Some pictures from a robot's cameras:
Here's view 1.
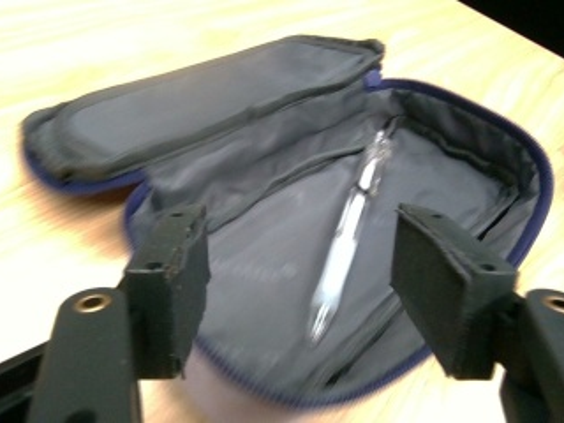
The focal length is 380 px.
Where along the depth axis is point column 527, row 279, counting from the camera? 0.219 m.
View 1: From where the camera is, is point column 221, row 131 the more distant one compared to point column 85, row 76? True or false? False.
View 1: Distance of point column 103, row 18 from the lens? 0.298 m.
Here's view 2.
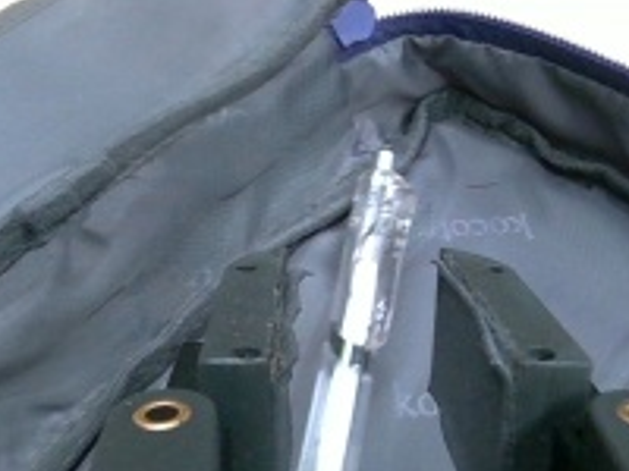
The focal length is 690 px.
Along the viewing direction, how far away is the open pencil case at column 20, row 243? 0.132 m.
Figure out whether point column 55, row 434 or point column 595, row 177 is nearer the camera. Point column 55, row 434.
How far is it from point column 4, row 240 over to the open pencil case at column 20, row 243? 0.003 m.
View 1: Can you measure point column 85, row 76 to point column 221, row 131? 0.129 m.
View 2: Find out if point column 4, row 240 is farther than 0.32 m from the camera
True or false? False.
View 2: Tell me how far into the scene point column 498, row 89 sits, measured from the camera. 0.187 m.
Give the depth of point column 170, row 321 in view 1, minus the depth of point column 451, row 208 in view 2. -0.116 m.
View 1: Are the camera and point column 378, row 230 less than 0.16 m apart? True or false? False.
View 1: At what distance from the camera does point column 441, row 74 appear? 0.343 m.
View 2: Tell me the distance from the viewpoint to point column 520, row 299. 0.088 m.
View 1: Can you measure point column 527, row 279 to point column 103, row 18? 0.349 m.
